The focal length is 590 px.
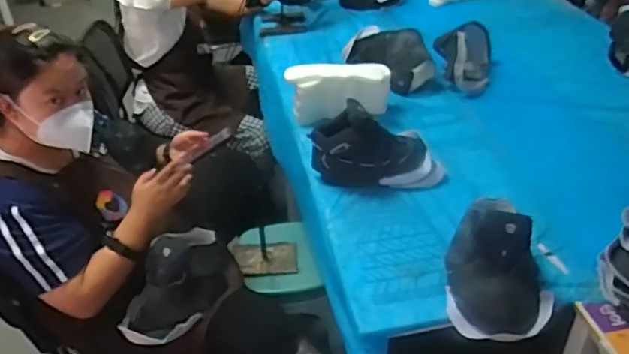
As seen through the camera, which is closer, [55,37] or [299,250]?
[55,37]

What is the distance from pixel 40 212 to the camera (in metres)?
1.23

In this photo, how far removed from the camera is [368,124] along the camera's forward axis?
52.20 inches

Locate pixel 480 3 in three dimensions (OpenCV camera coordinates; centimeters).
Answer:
(65.5, -68.5, 234.4)

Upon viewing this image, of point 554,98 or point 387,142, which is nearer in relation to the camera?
point 387,142

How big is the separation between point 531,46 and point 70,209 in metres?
1.48

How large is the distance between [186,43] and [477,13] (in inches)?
43.22

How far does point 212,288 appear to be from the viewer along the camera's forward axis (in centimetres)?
137.1

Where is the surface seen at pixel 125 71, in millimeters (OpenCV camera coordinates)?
(-748, -418, 2357)

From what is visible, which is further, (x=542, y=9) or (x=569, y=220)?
(x=542, y=9)

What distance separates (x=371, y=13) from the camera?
7.640ft

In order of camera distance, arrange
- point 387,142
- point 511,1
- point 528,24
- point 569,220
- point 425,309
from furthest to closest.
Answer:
point 511,1 → point 528,24 → point 387,142 → point 569,220 → point 425,309

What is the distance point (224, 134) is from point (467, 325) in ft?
2.34

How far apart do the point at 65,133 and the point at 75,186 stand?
0.13 metres

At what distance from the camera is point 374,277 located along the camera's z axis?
120.2 centimetres

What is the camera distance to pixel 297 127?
165.4cm

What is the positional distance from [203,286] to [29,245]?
1.243ft

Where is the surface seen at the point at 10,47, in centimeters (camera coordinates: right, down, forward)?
(-61.5, -26.2, 120.4)

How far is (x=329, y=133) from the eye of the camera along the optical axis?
134.9 cm

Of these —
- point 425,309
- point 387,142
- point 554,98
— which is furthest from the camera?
point 554,98

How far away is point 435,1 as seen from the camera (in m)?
2.36

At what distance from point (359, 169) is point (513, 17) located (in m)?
1.16

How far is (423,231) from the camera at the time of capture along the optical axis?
1.27 m
